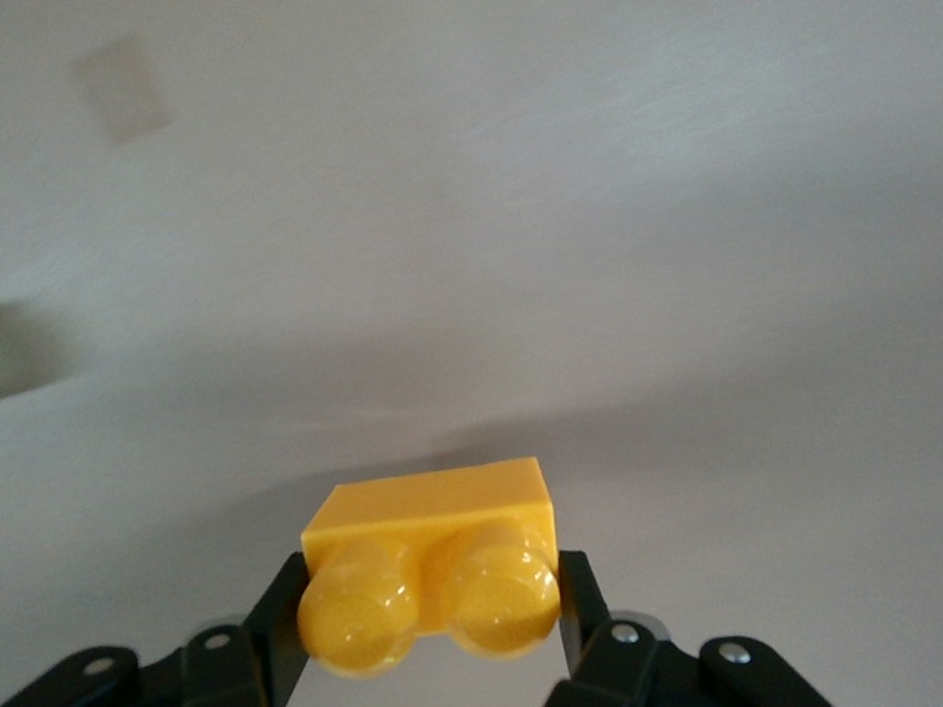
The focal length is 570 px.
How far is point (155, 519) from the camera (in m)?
0.22
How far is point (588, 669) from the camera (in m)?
0.10
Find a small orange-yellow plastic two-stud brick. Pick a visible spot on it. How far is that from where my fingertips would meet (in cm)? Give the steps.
Where the fingertips would meet: pixel (440, 575), depth: about 16.4 cm
Small orange-yellow plastic two-stud brick: pixel (414, 556), depth: about 13.8 cm
Ahead = object depth - fingertip depth = 13.8 - 16.4 = -2.6 cm
Right of the fingertips: about -0.5 cm
Down from the fingertips: about -1.5 cm
Total distance = sqrt(ahead^2 + right^2 + down^2) = sqrt((-2.6)^2 + (-0.5)^2 + (-1.5)^2) = 3.0 cm
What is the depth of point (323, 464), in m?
0.22
